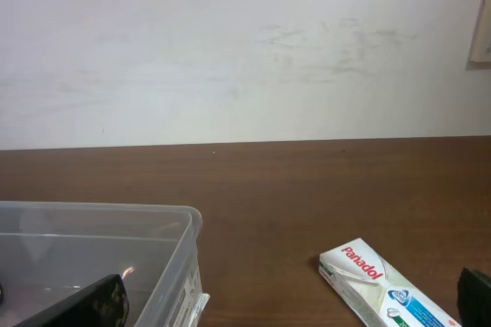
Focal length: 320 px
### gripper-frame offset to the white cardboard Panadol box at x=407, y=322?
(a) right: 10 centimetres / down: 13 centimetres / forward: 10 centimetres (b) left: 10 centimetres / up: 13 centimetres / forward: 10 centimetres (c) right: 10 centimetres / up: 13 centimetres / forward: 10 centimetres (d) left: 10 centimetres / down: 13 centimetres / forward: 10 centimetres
(a) right: 10 centimetres / down: 13 centimetres / forward: 10 centimetres

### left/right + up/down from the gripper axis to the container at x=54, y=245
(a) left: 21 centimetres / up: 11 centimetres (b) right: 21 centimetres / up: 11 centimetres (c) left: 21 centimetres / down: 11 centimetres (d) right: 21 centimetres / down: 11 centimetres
(c) left: 21 centimetres / down: 11 centimetres

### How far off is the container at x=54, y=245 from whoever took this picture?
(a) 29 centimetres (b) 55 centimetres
(a) 29 centimetres

